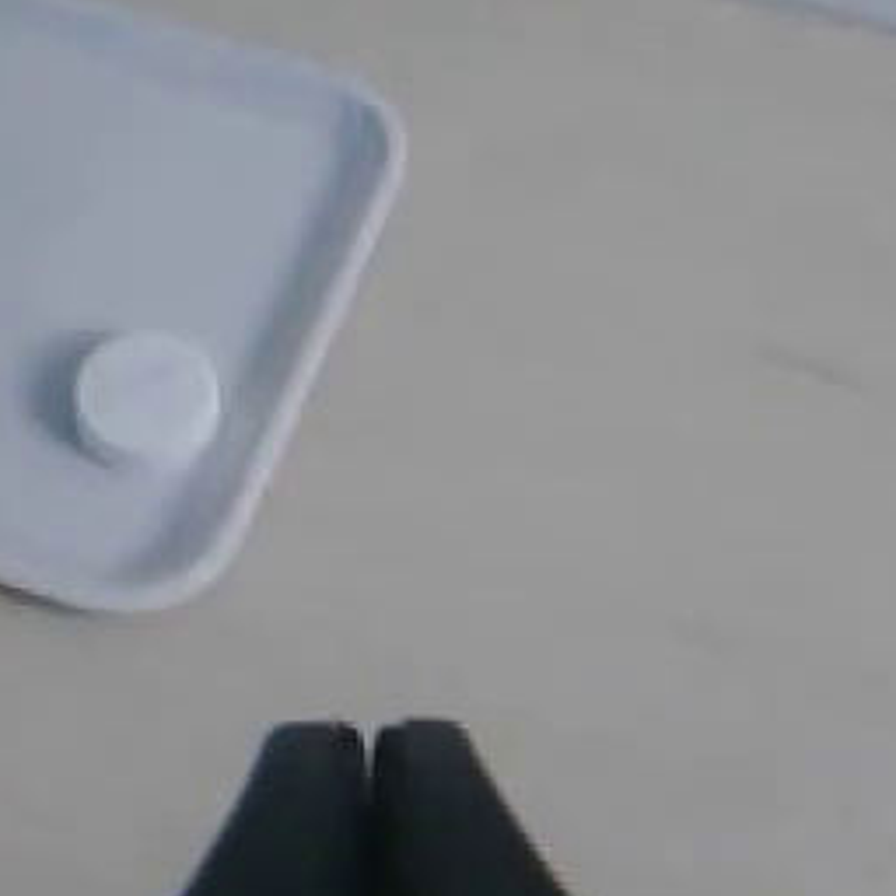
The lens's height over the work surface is 41.9 centimeters.
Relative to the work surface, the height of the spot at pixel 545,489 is 0.0 centimeters.
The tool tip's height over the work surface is 30.0 centimeters.
